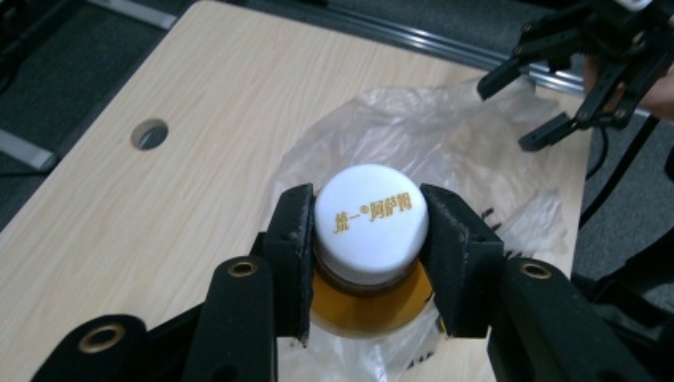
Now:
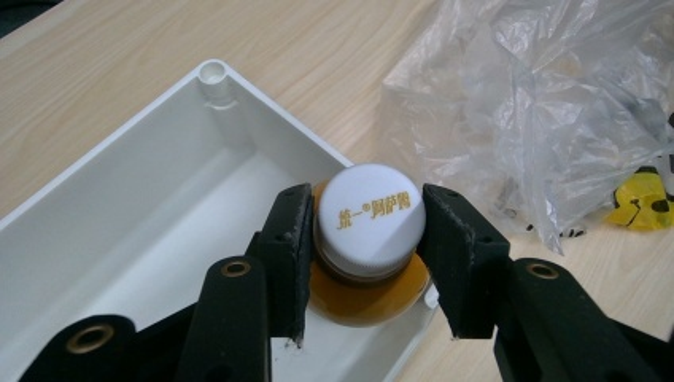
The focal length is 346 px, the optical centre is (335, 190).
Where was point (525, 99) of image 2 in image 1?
hidden
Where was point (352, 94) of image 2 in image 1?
hidden
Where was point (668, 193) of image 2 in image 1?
hidden
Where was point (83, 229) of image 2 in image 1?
out of view
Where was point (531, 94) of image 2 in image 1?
hidden
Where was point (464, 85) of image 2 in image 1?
hidden
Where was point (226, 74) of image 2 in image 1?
hidden
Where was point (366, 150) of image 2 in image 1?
hidden
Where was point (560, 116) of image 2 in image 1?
hidden
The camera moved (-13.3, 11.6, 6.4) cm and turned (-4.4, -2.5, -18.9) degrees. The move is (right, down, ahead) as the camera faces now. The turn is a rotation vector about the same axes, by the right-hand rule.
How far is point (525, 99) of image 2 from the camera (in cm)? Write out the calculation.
Match in image 1: hidden, so can't triangulate
Depth by eye ≈ 21.2 cm
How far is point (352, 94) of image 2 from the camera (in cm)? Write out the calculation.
Match in image 1: hidden, so can't triangulate
Depth by eye ≈ 30.4 cm
